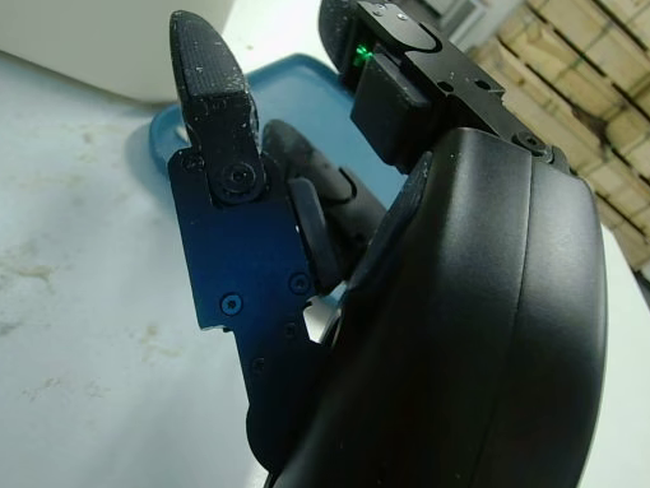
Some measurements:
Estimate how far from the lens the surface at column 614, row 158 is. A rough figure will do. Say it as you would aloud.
Two thousand six hundred fourteen millimetres.
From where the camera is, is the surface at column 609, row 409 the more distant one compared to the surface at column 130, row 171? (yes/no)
Yes.
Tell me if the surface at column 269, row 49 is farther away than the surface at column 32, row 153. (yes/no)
Yes.
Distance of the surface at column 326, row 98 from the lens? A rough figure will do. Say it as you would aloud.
Three hundred forty-five millimetres.
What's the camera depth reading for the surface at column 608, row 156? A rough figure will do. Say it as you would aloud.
Two thousand six hundred twenty-six millimetres.
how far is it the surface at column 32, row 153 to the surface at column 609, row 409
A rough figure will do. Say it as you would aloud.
Four hundred forty-nine millimetres.
